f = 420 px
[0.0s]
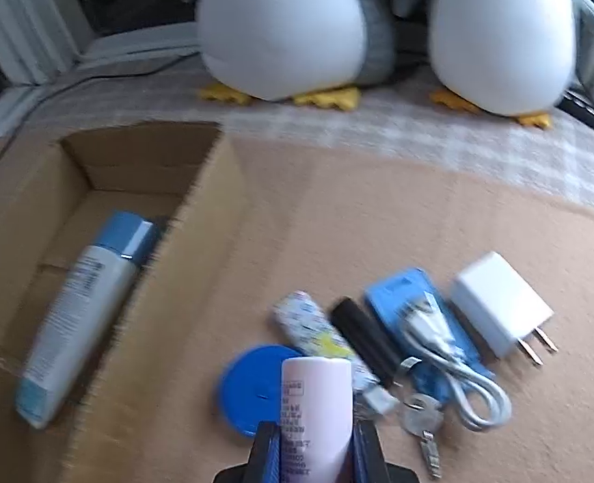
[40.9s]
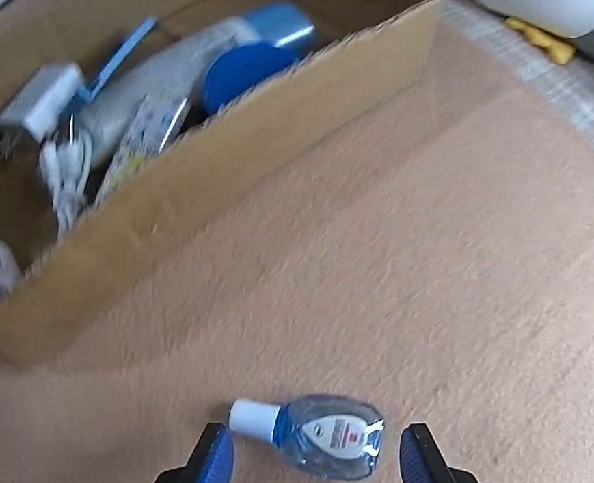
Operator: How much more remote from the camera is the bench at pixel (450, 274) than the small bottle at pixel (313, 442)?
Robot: 0.044 m.
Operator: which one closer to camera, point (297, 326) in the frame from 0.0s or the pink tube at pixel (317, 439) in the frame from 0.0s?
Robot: The pink tube at pixel (317, 439) in the frame from 0.0s.
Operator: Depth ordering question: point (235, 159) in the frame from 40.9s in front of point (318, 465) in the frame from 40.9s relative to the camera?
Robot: No.
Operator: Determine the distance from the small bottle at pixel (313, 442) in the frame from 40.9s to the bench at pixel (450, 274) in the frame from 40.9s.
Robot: 0.093 m.
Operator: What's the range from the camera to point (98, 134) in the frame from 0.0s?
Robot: 0.290 m.
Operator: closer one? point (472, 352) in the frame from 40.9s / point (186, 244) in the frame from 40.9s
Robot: Point (472, 352) in the frame from 40.9s.
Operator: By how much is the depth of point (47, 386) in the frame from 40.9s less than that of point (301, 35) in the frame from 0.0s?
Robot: 0.148 m.
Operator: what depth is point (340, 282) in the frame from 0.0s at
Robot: 0.246 m.
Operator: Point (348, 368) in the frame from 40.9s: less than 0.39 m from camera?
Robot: Yes.
